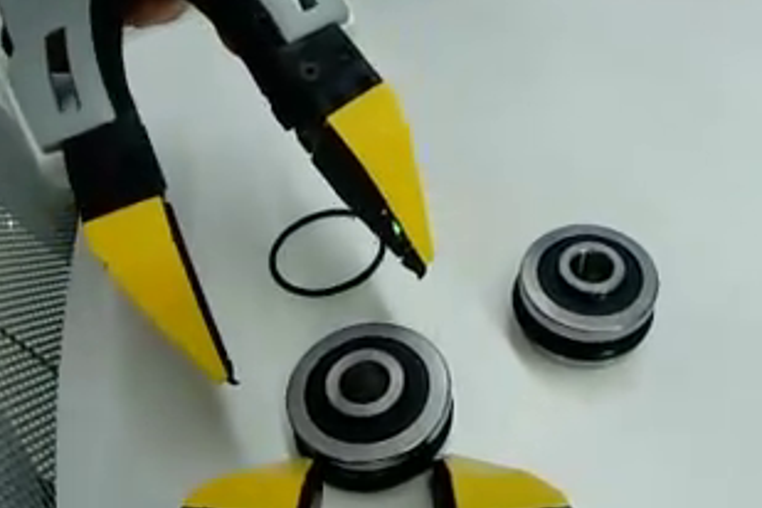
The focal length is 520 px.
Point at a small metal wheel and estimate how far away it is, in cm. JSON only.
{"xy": [371, 405], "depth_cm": 11.6}
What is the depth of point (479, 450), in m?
0.121
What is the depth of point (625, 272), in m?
0.132
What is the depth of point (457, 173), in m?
0.210
